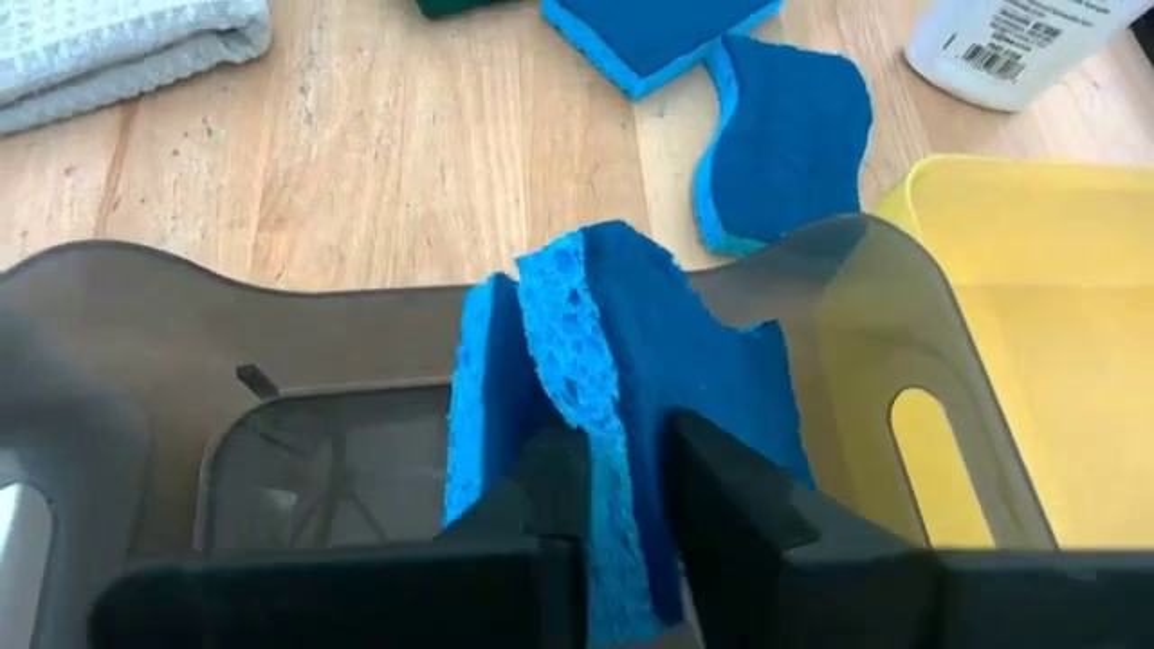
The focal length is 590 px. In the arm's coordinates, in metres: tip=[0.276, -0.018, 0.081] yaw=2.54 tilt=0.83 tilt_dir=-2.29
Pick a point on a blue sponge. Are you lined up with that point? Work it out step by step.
Blue sponge: at (631, 343)
Spot straight below the gripper: (635, 429)
Error right in the picture ≈ -0.005 m
Error up in the picture ≈ 0.007 m
Picture right, in the arm's axes = (cos(yaw), sin(yaw)) = (cos(2.54), sin(2.54)) = (-0.824, 0.566)
Picture up, in the arm's axes = (-sin(yaw), cos(yaw)) = (-0.566, -0.824)
Move = error right × picture right + error up × picture up = -0.005 × (-0.824, 0.566) + 0.007 × (-0.566, -0.824) = (0.000, -0.009) m
Target = tip + move = (0.276, -0.018) + (0.000, -0.009) = (0.276, -0.027) m
Length of the move = √(0.000² + (-0.009)²) = 0.009 m
Lined up (within 0.02 m)? 0.009 < 0.02, so yes
